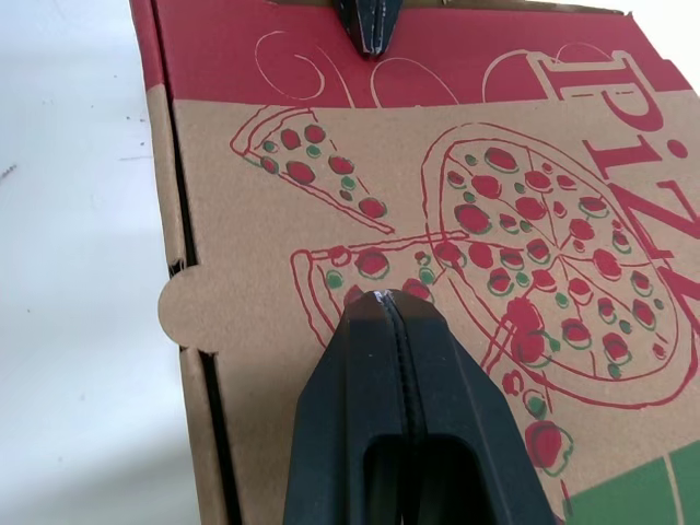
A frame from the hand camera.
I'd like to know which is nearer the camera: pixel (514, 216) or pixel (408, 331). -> pixel (408, 331)
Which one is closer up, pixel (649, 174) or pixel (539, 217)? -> pixel (539, 217)
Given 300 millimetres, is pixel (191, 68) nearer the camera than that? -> yes
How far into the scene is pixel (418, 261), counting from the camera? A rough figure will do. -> ~117 millimetres
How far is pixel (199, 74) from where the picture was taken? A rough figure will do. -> ~121 millimetres
